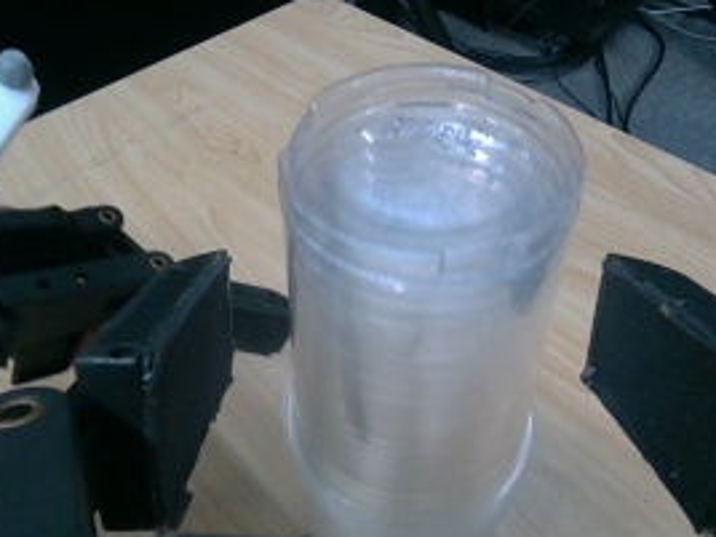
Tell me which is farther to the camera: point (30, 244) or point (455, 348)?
point (30, 244)

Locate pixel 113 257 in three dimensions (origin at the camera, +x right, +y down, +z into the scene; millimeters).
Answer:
(-73, -3, 171)

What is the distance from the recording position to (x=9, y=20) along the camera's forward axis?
1165mm

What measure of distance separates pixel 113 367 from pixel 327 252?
44 millimetres

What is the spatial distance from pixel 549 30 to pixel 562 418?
4.957 ft

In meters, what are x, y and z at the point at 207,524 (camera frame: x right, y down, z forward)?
(-0.063, 0.107, 0.239)

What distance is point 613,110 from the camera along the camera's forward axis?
1428 mm

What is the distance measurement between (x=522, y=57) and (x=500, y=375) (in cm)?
161.2

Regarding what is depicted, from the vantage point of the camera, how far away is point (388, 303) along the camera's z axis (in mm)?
99

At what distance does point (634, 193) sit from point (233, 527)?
0.976 ft

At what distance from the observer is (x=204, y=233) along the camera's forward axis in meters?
0.346

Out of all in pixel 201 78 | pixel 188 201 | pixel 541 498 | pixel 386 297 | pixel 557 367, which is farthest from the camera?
pixel 201 78

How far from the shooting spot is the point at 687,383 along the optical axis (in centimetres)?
7.6

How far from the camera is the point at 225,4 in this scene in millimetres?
1521

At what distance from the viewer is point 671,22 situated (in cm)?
168.7

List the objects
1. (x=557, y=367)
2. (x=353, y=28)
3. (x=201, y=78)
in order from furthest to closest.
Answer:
1. (x=353, y=28)
2. (x=201, y=78)
3. (x=557, y=367)

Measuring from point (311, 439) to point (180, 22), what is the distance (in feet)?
5.023

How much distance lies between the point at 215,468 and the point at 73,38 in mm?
1321

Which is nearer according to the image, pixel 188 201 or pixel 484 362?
pixel 484 362

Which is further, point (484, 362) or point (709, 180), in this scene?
point (709, 180)

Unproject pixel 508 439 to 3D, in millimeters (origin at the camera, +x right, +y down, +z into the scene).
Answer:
(35, 40, 136)

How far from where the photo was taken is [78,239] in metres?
0.164

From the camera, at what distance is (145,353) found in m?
0.069
